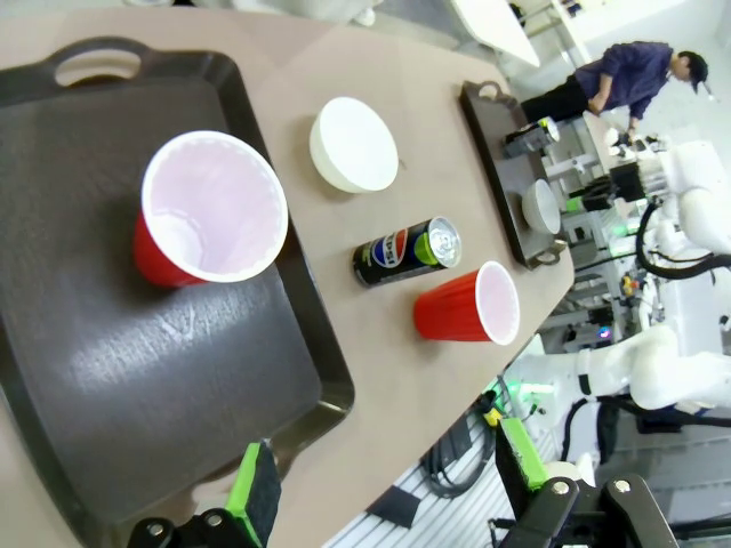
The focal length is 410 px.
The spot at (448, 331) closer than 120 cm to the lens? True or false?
True.

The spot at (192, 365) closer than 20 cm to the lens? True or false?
False.

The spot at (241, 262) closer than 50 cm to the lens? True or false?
True.

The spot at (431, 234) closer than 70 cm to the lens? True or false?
True.

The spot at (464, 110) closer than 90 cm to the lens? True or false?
True.

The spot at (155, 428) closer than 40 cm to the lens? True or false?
True.

